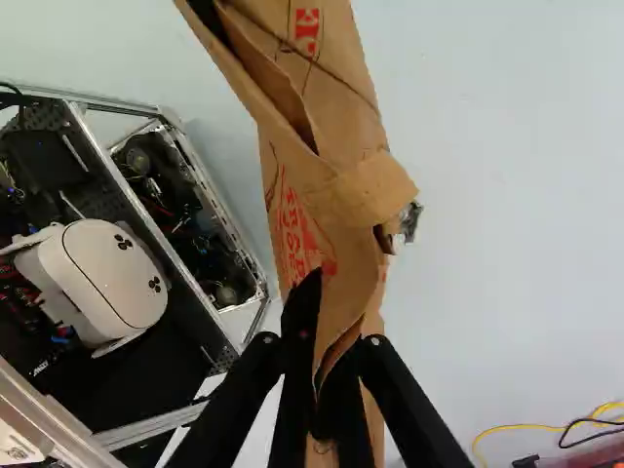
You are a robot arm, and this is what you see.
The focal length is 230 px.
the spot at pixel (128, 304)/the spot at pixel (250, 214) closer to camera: the spot at pixel (128, 304)
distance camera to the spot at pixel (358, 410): 3.6 inches
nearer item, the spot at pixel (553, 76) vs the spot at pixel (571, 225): the spot at pixel (553, 76)
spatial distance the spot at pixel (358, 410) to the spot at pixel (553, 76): 32.7 inches
